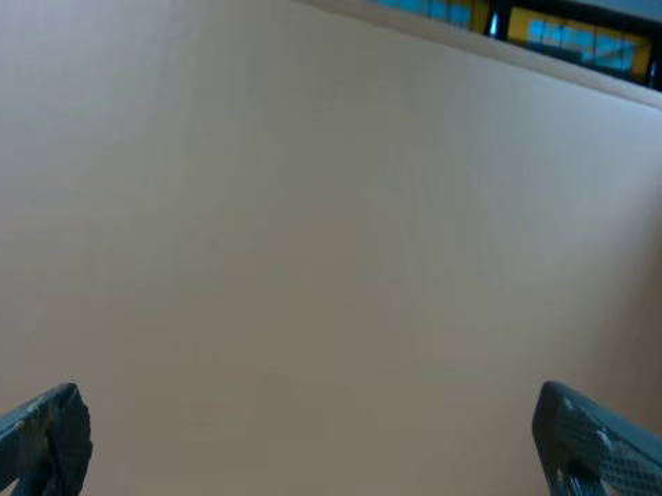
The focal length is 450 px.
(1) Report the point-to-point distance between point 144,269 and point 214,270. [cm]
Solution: 8.0
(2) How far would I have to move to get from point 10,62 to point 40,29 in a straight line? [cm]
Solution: 5.0
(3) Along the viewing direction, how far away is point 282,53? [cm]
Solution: 53.3
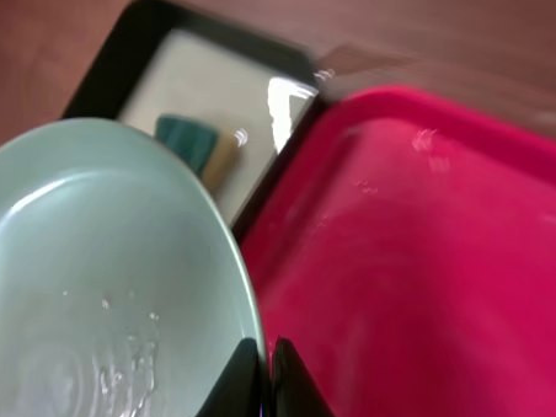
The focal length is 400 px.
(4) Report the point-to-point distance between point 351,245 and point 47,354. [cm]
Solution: 16.7
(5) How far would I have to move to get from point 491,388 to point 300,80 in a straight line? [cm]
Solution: 21.3
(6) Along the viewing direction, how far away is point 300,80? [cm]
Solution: 27.5
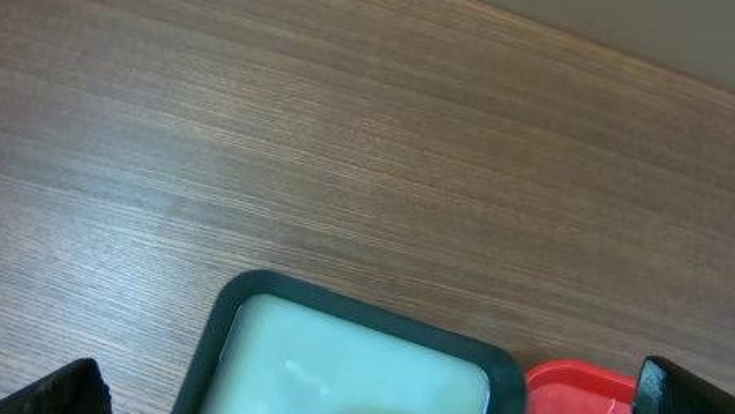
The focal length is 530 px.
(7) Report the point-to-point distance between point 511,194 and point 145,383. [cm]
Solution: 27.7
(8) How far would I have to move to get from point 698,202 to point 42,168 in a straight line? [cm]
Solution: 48.0
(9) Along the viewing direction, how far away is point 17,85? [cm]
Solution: 37.0
